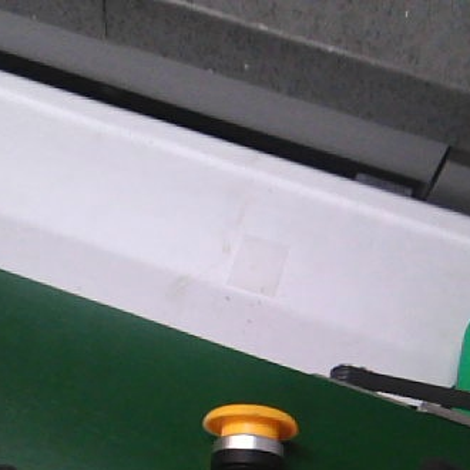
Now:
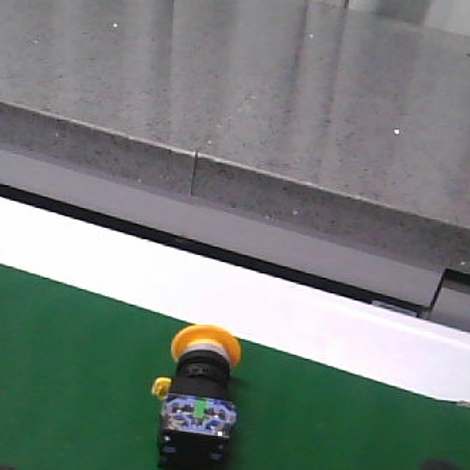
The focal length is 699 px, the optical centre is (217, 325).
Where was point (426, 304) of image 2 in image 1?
[424, 180]
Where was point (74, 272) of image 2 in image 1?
out of view
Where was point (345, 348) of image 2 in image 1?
[308, 257]
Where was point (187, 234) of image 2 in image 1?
[114, 82]
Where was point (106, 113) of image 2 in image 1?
out of view
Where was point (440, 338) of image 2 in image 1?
[436, 230]
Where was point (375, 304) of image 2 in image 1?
[360, 179]
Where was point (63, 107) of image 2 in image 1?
out of view
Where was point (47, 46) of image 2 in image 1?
out of view
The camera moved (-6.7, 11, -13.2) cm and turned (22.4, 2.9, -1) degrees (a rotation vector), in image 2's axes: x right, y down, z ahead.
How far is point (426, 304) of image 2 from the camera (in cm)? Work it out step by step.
In image 1: (424, 180)
Lens distortion: small
Without the rotation = (424, 180) rotated by (-22.4, -2.9, 1) degrees = (385, 460)
Shift in y = 460 − 304 = 156 px
Pixels from centre = 460 − 325 = 135 px
Depth = (focal length × move down − pixels from centre × move ahead) / shift = (699 × 11 − 135 × (-13.2)) / 156 = (7689 − (-1782)) / 156 = 9471 / 156 = 60.7 cm
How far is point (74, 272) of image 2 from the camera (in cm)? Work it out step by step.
In image 1: out of view, so can't triangulate
Depth by eye ≈ 58.0 cm
